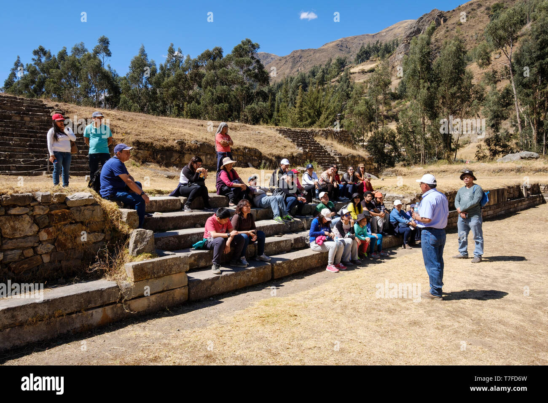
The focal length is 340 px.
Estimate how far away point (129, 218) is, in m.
5.016
